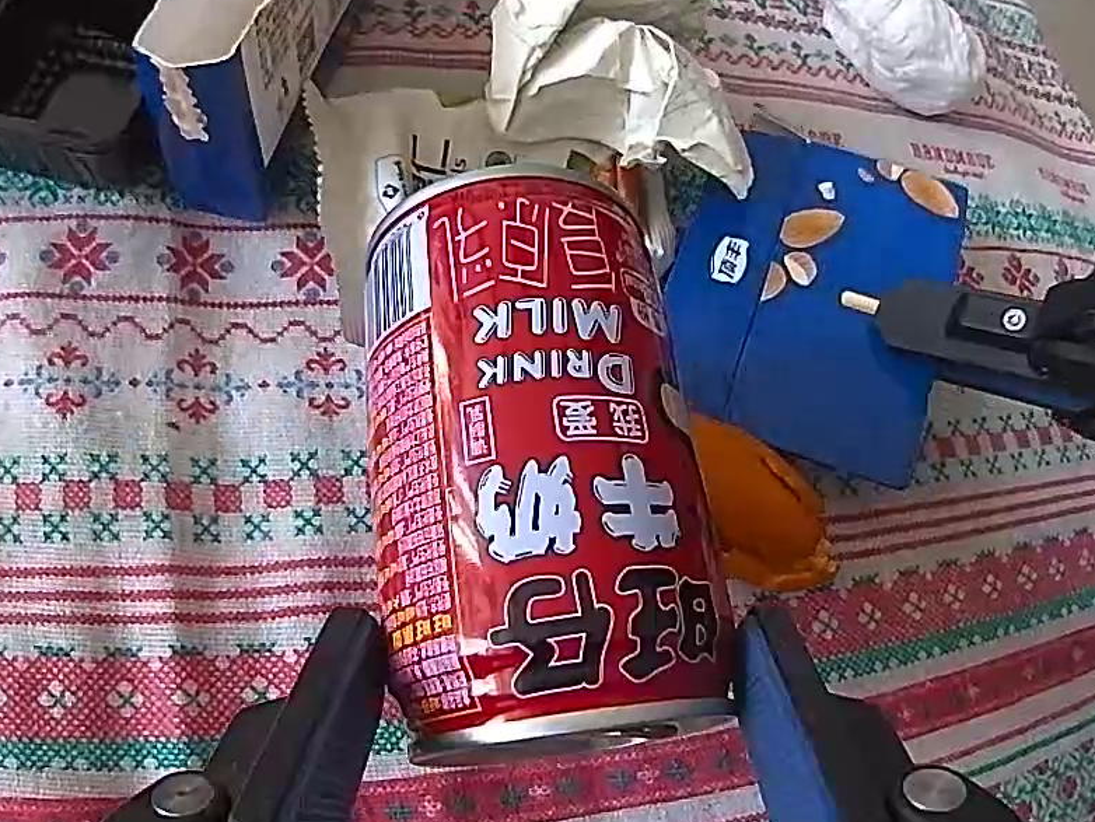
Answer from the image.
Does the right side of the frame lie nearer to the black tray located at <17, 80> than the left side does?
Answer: no
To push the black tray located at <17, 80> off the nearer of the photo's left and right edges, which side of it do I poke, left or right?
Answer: right
